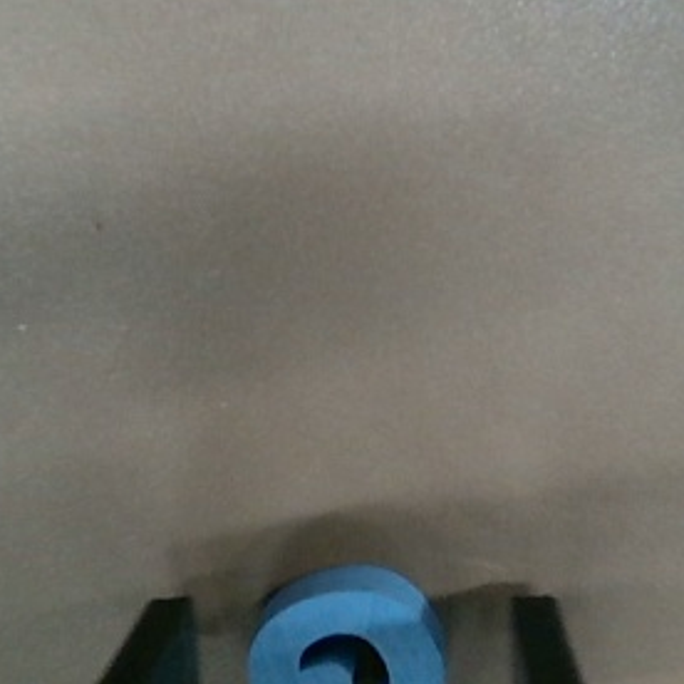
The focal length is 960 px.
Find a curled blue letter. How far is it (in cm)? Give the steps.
Pixel: (348, 665)
Opposite edges: (249, 677), (444, 655)
Span in pixels = sqrt((444 - 249)^2 + (677 - 655)^2) = 196 px
Actual span: about 3.2 cm
Depth = focal length * actual span / span in pixels = 960 * 3.2 / 196 = 15.7 cm
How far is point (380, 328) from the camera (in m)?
0.150
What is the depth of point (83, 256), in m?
0.148
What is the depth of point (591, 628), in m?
0.162
